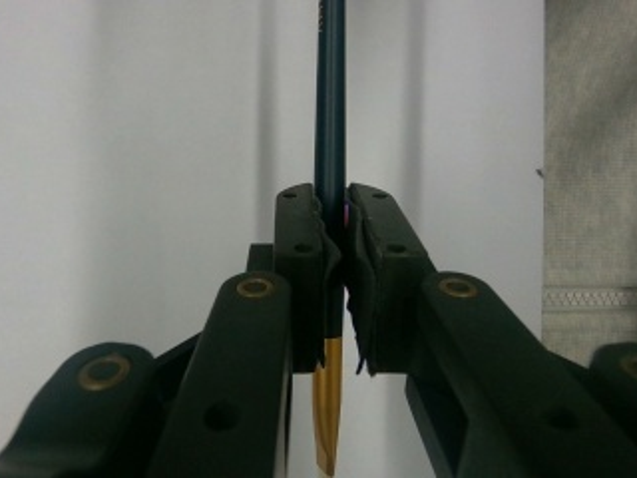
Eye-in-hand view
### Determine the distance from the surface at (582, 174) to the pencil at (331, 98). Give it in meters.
Roughly 0.147 m.

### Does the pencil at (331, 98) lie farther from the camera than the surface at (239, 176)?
No.

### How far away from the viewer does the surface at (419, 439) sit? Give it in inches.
Roughly 6.4 in.

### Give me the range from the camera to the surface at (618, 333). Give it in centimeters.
Roughly 19.2 cm.

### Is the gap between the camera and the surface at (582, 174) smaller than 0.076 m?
No.

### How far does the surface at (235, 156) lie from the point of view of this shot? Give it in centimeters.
Roughly 16.8 cm.

